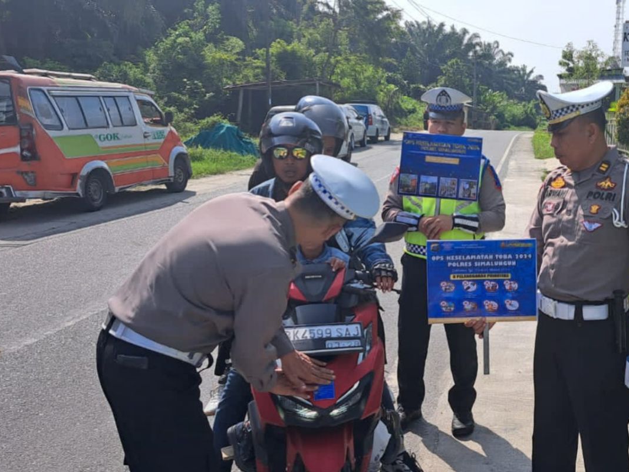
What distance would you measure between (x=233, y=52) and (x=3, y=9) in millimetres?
12758

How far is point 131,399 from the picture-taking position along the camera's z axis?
8.20 ft

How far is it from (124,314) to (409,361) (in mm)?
2182

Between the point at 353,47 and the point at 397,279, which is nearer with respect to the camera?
the point at 397,279

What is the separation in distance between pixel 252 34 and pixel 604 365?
160 ft

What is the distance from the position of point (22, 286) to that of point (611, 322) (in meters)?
6.20

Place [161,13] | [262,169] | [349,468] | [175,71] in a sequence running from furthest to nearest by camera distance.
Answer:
[161,13]
[175,71]
[262,169]
[349,468]

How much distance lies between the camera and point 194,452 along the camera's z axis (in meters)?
2.56

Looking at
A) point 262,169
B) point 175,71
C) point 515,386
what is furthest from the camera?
point 175,71

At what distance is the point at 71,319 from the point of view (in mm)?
6405

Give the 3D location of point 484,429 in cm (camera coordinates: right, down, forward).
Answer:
(100, 114, 427)

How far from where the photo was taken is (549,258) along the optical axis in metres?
3.14

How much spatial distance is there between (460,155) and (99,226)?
820 cm

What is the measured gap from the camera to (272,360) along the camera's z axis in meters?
2.35

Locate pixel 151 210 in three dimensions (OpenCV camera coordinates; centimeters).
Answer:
(-282, -43, 1266)

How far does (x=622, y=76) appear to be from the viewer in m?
30.6

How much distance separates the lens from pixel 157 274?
93.4 inches

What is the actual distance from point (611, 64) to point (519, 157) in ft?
42.1

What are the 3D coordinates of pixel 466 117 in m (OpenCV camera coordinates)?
(0.90, -0.70, 4.30)

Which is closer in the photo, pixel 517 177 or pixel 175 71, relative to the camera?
pixel 517 177

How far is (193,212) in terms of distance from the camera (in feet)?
8.03

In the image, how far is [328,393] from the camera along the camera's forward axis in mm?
2736

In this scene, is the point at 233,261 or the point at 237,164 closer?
the point at 233,261
